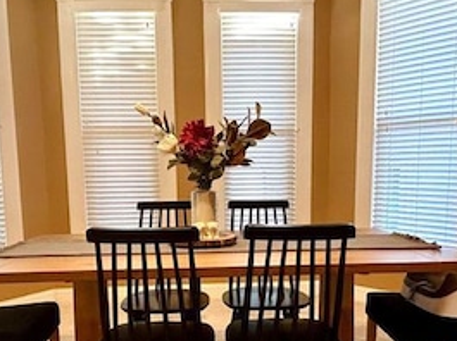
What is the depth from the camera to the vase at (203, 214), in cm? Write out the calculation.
Edge pixels: (202, 189), (206, 240)
Real size parallel to the image plane ≈ 25.3 cm
Size in the image = √((206 - 202)² + (240 - 189)²) = 51 px
Focal length ≈ 460 px
Depth = focal length × real size / size in the image = 460 × 25.3 / 51 = 228.2 cm
